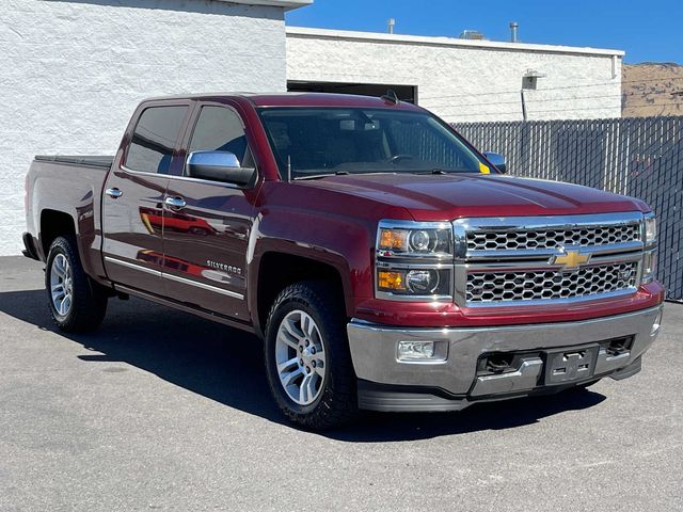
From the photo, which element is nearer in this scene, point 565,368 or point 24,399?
point 565,368

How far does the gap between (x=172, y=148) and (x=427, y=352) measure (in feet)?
9.91

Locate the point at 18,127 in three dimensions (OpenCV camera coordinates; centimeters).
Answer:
(-488, -194, 1529)

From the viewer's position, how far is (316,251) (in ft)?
18.6

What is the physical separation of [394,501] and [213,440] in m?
1.39

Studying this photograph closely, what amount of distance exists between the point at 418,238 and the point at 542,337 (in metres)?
0.86

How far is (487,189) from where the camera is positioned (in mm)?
5844

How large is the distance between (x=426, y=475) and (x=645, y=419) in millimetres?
1722

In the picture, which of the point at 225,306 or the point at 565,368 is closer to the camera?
the point at 565,368

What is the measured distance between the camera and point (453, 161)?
712 cm

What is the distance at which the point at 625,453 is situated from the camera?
5.45 meters

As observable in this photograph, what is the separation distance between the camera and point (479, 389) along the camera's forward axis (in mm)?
5363

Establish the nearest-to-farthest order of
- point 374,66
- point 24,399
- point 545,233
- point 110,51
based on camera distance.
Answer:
1. point 545,233
2. point 24,399
3. point 110,51
4. point 374,66

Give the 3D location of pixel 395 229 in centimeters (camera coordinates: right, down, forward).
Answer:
(28, -14, 529)

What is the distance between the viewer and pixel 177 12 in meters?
16.5

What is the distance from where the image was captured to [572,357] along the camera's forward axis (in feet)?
18.2

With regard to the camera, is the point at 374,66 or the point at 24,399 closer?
the point at 24,399

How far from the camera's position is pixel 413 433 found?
5871mm

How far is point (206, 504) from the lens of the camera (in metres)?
4.72

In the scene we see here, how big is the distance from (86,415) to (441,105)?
63.6 feet

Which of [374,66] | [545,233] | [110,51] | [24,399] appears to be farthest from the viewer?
[374,66]

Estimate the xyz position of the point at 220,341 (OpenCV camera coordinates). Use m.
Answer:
(-1.03, 0.73, 8.63)

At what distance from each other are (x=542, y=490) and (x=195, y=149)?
3.57 metres
